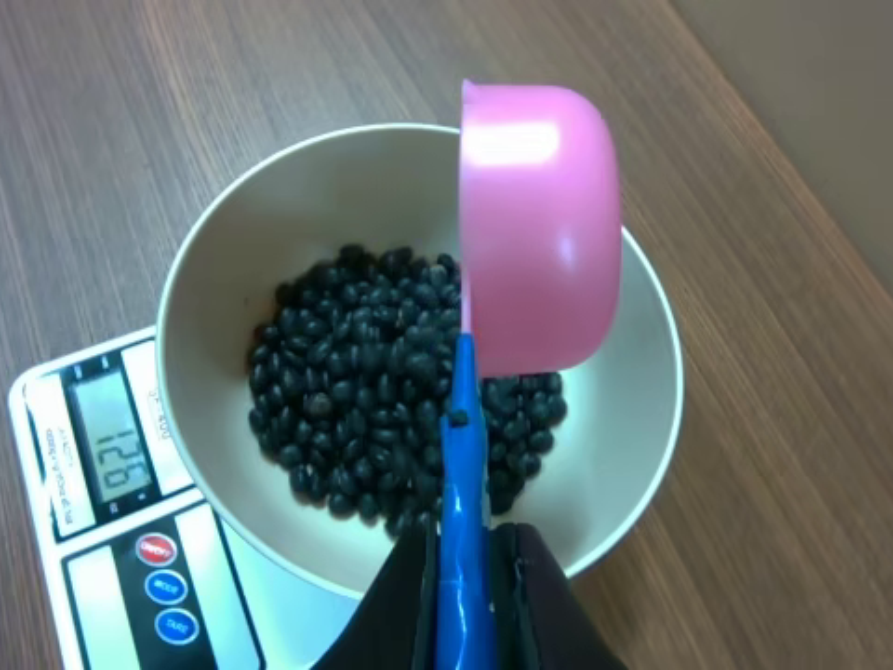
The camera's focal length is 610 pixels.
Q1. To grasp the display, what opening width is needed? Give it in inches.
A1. 0.8

